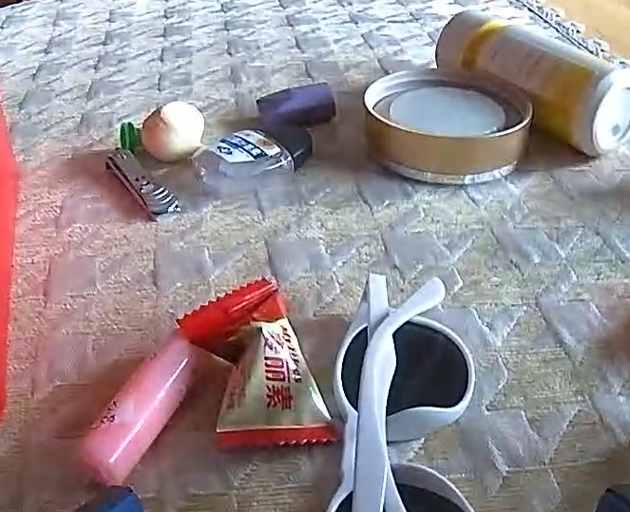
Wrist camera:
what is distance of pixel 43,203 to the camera I'd estimate 0.308 meters.
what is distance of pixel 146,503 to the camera I'd estimate 0.181 meters.
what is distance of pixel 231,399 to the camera I'd estimate 0.195 meters.
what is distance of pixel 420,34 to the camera I'd estimate 0.454 meters.
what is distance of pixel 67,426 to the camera I'd estimate 0.206 meters.
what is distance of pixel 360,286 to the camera I'd estimate 0.252 meters.
